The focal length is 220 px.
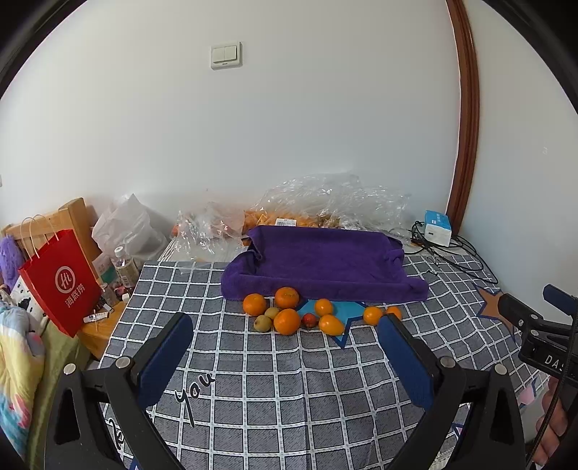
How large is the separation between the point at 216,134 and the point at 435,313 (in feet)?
2.310

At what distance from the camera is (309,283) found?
38.4 centimetres

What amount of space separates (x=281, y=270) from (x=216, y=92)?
1.729 feet

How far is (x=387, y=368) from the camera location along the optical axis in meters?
0.266

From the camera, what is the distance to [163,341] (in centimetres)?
7.5

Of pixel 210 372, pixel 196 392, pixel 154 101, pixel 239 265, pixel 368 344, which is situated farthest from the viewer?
pixel 154 101

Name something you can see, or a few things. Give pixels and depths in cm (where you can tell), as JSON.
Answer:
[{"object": "fruits", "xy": [289, 314], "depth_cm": 32.4}, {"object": "grey checked cloth", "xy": [274, 379], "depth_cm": 26.0}, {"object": "red paper bag", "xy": [60, 282]}, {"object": "purple towel", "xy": [321, 263], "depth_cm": 48.3}]

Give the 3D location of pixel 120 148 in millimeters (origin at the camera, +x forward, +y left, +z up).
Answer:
(545, 566, 351)

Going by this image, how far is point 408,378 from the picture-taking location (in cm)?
6.9

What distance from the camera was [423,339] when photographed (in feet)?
0.994

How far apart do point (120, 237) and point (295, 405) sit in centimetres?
62.4

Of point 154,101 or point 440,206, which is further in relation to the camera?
point 440,206

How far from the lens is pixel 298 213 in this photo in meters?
0.621

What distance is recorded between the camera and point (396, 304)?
37.7cm

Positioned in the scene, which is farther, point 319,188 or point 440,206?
point 440,206

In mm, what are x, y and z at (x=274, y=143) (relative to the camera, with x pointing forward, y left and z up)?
(582, 32, 303)

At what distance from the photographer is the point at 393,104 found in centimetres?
50.7

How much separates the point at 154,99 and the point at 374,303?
81.0 centimetres
